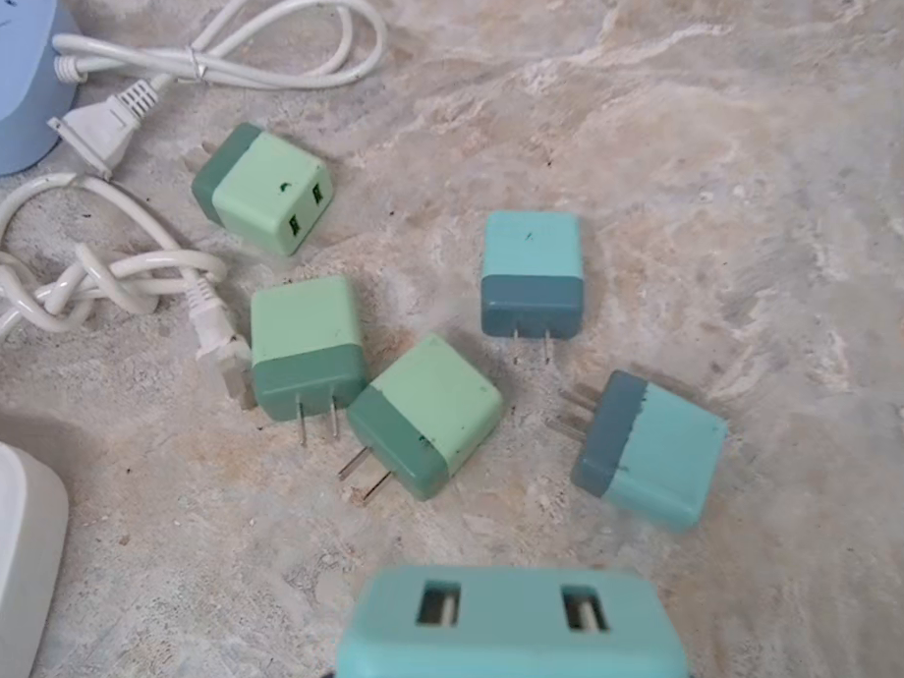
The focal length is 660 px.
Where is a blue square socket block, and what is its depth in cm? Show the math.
Position in the image: (534, 243)
Opposite edges: (483, 273), (583, 276)
Size in pixels = sqrt((583 - 483)^2 + (276 - 273)^2) = 100 px
Actual size ≈ 4.0 cm
Distance from the camera = focal length * actual size / size in pixels = 660 * 4.0 / 100 = 26.4 cm
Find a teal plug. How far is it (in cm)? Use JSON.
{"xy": [507, 676], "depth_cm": 7.0}
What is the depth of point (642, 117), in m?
0.34
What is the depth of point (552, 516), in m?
0.25
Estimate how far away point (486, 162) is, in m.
0.32
